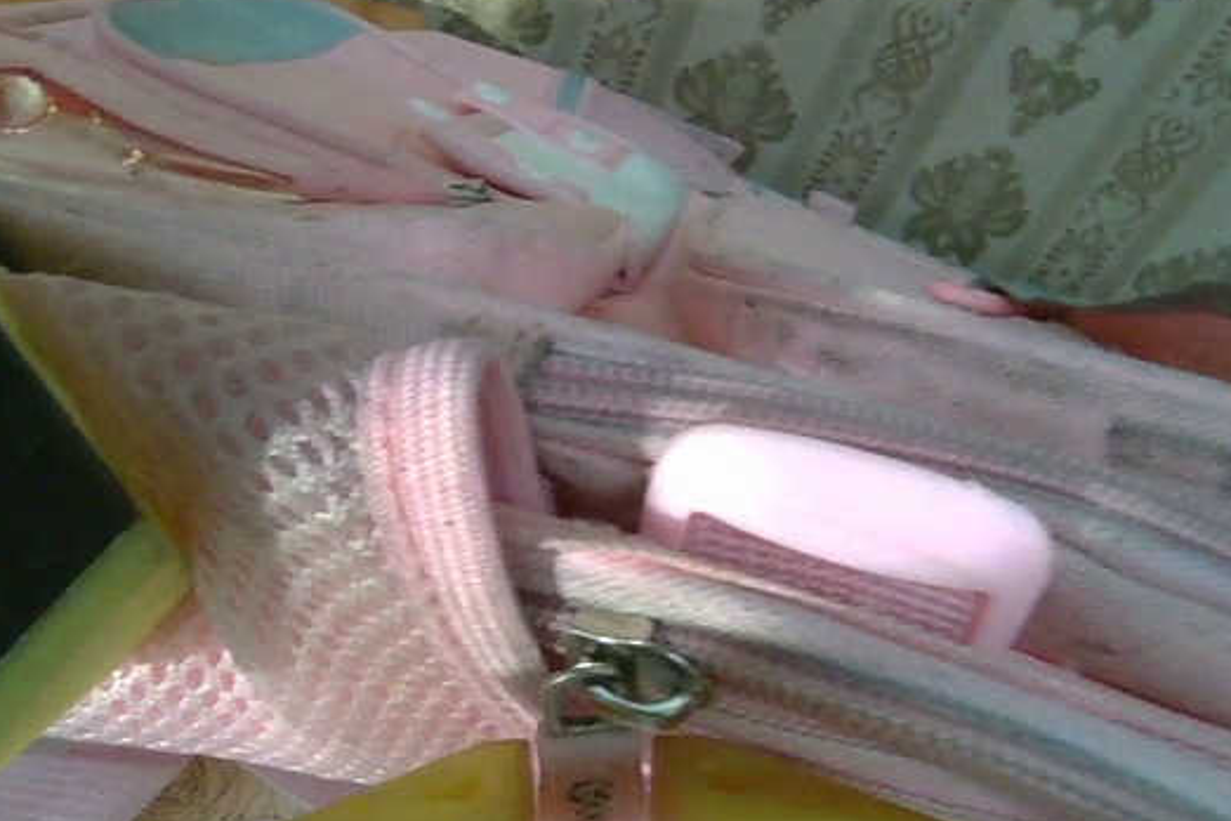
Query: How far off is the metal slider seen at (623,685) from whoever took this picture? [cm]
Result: 8 centimetres
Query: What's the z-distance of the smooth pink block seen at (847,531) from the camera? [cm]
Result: 8 centimetres
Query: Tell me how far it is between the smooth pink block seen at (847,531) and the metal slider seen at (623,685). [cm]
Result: 2 centimetres
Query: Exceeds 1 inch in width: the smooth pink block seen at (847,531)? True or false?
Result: false
